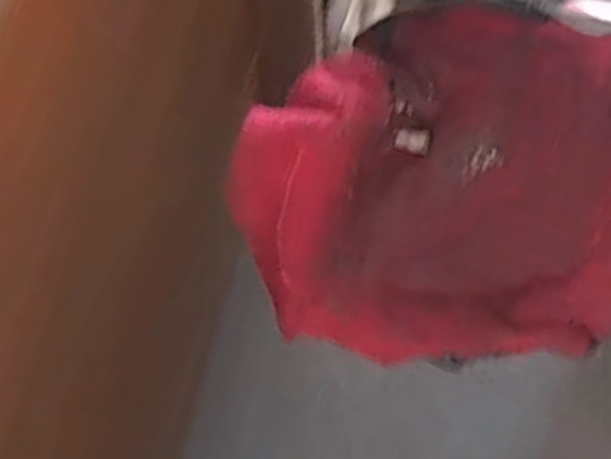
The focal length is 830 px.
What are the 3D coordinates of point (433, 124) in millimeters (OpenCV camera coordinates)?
(51, -42, 331)

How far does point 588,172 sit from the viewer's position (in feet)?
1.07

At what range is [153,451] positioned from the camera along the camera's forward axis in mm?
1253

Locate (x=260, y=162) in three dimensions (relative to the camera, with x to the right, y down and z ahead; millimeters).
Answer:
(-17, -25, 316)

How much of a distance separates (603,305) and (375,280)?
0.316 feet

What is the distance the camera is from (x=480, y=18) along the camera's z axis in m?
0.30

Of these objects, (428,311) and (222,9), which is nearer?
(428,311)

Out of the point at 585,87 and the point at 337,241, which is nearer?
the point at 585,87

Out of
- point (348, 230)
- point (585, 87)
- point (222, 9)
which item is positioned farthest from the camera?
point (222, 9)

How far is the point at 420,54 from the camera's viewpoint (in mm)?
327

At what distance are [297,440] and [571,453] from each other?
424mm

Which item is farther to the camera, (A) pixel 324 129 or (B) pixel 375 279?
(B) pixel 375 279

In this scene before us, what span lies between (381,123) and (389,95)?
12 millimetres

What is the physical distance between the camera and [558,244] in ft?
1.11

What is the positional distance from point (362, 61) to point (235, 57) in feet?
2.42

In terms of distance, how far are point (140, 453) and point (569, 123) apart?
1052mm

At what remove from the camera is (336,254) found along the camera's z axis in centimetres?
34.8

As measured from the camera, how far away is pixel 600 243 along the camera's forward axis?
33.4 cm

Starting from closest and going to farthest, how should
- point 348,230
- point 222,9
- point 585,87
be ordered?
point 585,87 → point 348,230 → point 222,9

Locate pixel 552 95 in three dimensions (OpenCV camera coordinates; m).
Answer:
(0.095, -0.051, 0.316)

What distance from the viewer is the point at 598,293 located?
342mm

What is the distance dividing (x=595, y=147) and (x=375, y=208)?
9.0 centimetres

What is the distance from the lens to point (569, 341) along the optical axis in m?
0.35
